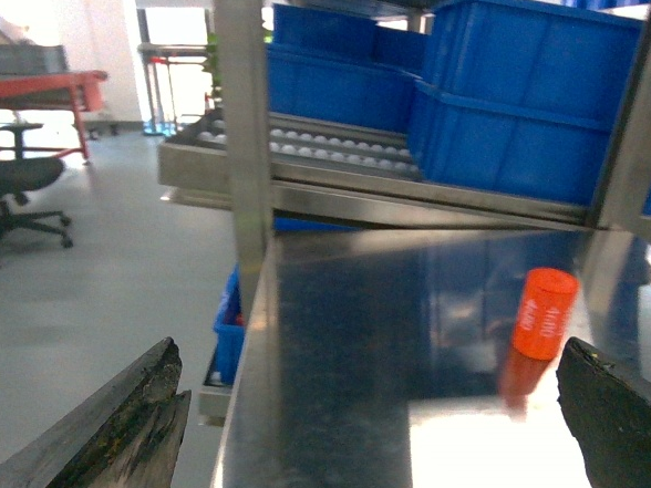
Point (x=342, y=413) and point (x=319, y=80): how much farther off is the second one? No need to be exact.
Roughly 80 centimeters

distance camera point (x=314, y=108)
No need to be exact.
Roughly 122 centimeters

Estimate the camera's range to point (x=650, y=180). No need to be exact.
Roughly 71 centimeters

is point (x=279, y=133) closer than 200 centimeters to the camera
Yes

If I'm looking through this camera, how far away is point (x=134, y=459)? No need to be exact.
Roughly 8 centimeters

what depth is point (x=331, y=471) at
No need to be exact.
Roughly 32 centimeters

